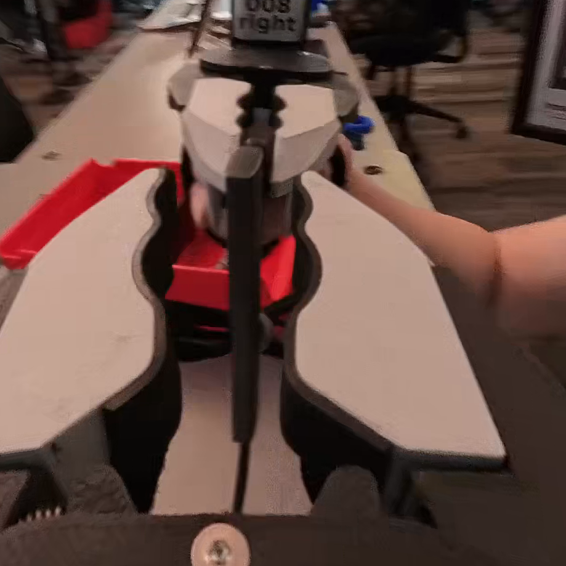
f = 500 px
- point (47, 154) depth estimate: 954 millimetres
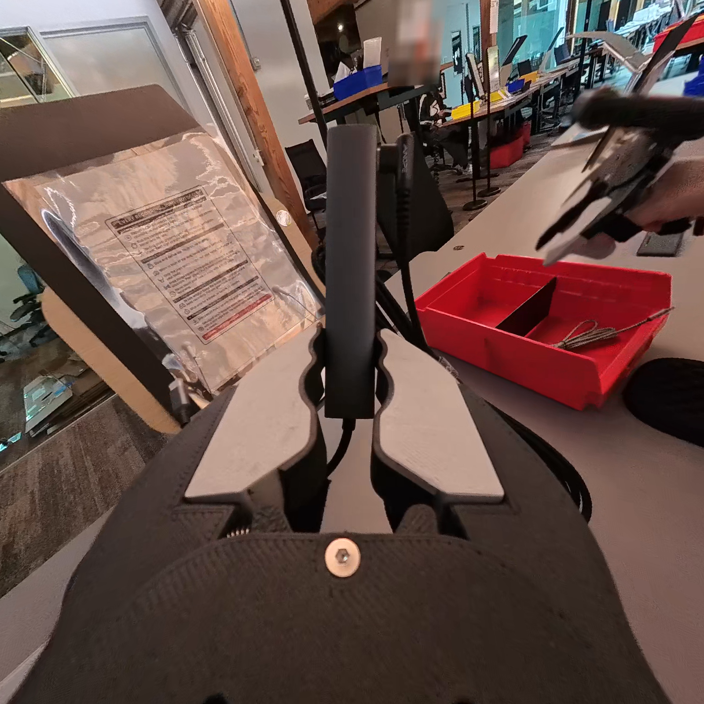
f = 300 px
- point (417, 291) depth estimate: 769 millimetres
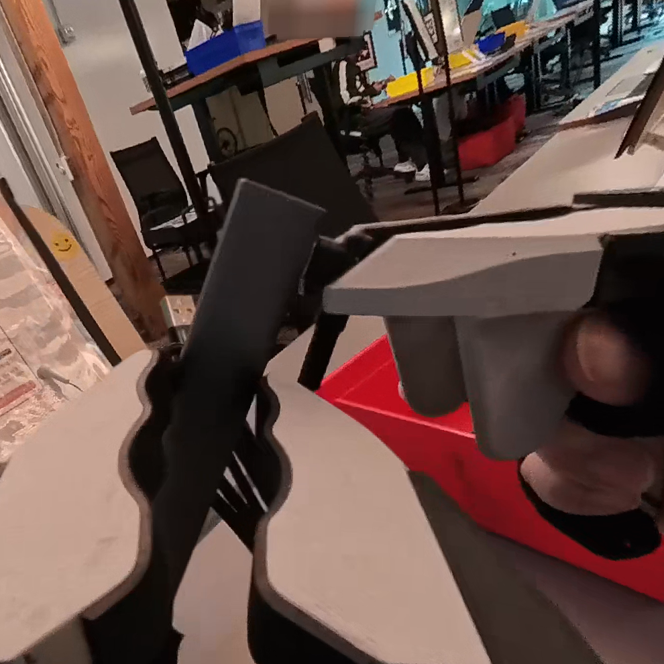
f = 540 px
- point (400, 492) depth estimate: 90 millimetres
